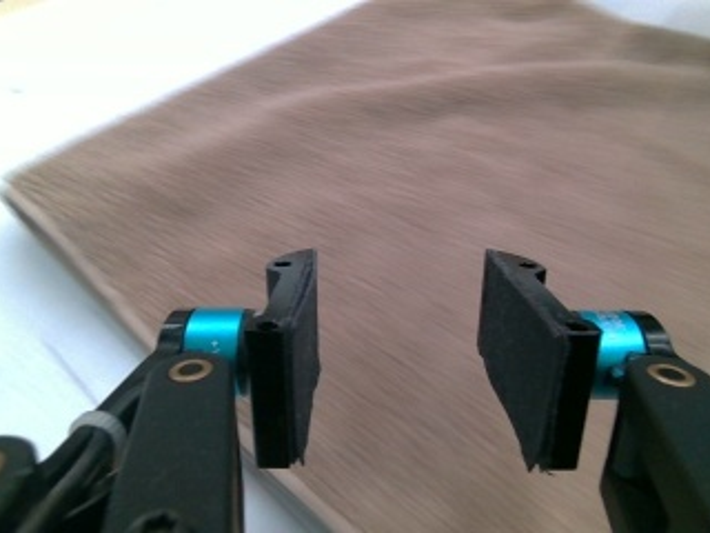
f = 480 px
Checking: how far is point x=256, y=52 from my camera right now, in millimetres? Roughly is fine. Format: JSON
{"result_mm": 307}
Tell me which of point x=58, y=485 and point x=475, y=109 sits nearer to the lens. Format: JSON
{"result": "point x=58, y=485"}
Depth to point x=347, y=69, please. Give it in millimetres. Roughly is fine. Format: JSON
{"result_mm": 297}
Which of these is closer to the viewer: point x=83, y=376 or point x=103, y=489? Format: JSON
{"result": "point x=103, y=489"}
What is the depth value of point x=444, y=445, in millimetres? Roughly is fine. Format: JSON
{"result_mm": 161}
How far from point x=103, y=489 is point x=475, y=109, in millimetres? Roughly is fine. Format: JSON
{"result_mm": 267}
